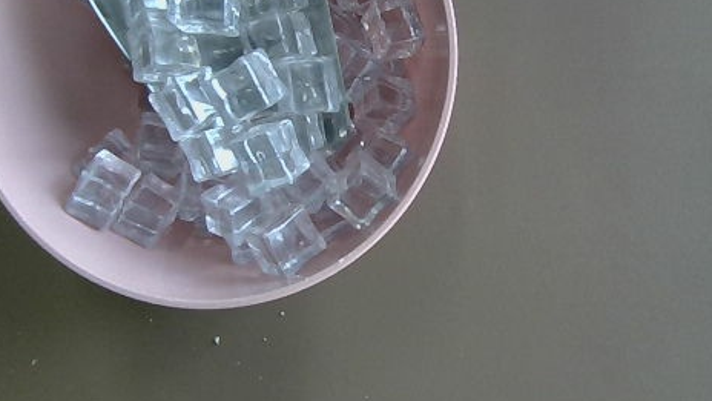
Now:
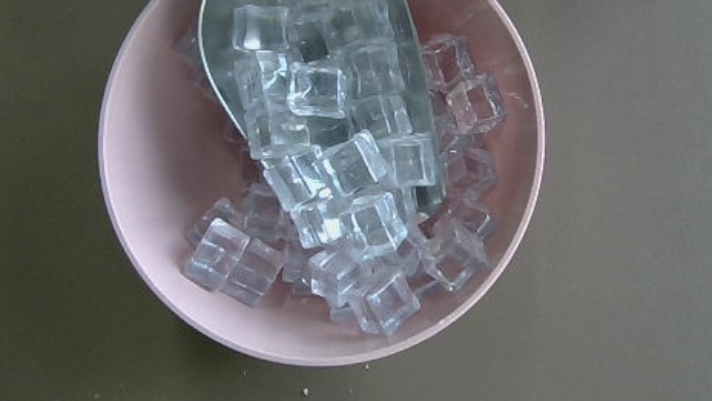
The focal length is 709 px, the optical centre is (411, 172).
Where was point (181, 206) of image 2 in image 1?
[68, 138]
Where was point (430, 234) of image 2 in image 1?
[339, 167]
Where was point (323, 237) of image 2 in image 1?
[215, 168]
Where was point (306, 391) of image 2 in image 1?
[217, 340]
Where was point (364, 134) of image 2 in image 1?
[258, 53]
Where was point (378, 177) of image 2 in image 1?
[272, 101]
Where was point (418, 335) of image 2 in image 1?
[316, 275]
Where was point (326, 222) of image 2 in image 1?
[217, 151]
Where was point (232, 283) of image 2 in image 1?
[122, 221]
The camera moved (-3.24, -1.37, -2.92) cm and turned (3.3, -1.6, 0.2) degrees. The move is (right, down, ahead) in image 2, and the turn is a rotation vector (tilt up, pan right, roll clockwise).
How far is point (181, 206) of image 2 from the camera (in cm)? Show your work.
Match in image 1: (68, 138)
Lens distortion: small
Corrected for the turn = (68, 138) rotated by (-3.3, 1.6, -0.2) degrees = (92, 180)
Disparity in x = 92 - 181 = -89 px
Pixels from centre = 92 - 411 = -319 px
Depth = (focal length * move right - pixels from centre * move ahead) / disparity = (709 * (-3.24) - (-319) * (-2.92)) / (-89) = (-2297.16 - 931.48) / (-89) = -3228.64 / (-89) = 36.3 cm
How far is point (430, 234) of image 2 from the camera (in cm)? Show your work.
Match in image 1: (339, 167)
Lens distortion: small
Corrected for the turn = (339, 167) rotated by (-3.3, 1.6, -0.2) degrees = (359, 208)
Disparity in x = 359 - 430 = -71 px
Pixels from centre = 359 - 411 = -52 px
Depth = (focal length * move right - pixels from centre * move ahead) / disparity = (709 * (-3.24) - (-52) * (-2.92)) / (-71) = (-2297.16 - 151.84) / (-71) = -2449 / (-71) = 34.5 cm
